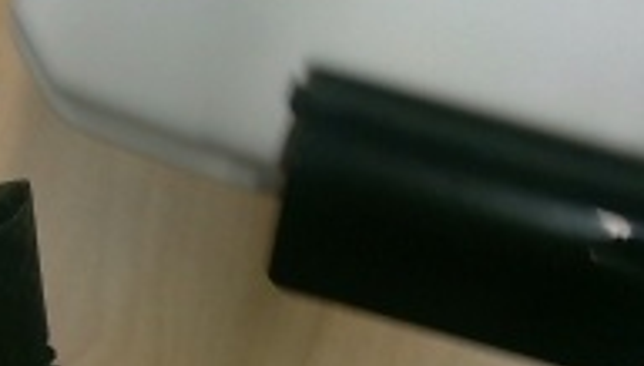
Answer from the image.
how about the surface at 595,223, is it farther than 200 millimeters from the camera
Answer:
No
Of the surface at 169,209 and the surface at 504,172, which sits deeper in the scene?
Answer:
The surface at 169,209
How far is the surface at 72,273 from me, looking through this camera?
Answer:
270 millimeters
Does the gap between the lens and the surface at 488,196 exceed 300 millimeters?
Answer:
No
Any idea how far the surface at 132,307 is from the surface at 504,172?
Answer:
187 millimeters
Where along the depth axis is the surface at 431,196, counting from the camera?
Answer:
117 millimeters
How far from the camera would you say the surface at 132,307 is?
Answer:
268 millimeters
